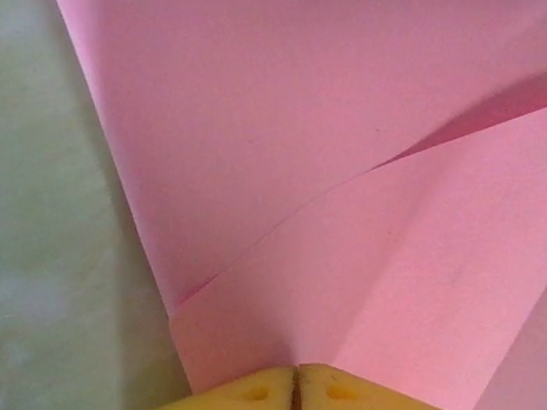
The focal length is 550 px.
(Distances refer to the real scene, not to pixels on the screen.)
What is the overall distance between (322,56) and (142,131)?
29mm

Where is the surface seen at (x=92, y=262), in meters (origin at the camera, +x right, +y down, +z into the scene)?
(-0.022, 0.007, 0.068)

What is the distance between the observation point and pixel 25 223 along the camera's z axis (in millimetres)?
63

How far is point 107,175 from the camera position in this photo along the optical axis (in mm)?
67

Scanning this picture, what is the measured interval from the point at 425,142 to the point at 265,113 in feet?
0.114

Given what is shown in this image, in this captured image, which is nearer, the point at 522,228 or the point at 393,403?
the point at 393,403

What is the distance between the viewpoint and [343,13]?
8.0 cm

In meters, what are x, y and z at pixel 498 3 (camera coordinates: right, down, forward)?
(0.043, -0.038, 0.101)

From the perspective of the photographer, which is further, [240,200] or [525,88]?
[525,88]

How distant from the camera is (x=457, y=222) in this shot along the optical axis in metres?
0.106

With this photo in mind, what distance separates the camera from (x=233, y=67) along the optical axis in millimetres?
71

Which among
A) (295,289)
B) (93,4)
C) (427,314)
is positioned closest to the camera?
(93,4)

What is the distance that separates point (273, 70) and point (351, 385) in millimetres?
47

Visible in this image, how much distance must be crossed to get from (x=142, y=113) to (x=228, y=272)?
0.085ft

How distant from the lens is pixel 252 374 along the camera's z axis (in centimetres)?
8.6

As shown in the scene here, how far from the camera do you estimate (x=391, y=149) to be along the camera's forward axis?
0.092 meters

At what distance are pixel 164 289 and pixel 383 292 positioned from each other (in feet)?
0.135

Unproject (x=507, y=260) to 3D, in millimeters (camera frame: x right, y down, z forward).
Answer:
(52, 12, 120)

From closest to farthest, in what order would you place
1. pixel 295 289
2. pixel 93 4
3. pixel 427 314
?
pixel 93 4 → pixel 295 289 → pixel 427 314

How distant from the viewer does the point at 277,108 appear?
77mm

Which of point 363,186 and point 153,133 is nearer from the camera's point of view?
point 153,133

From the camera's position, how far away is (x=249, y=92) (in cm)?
7.4
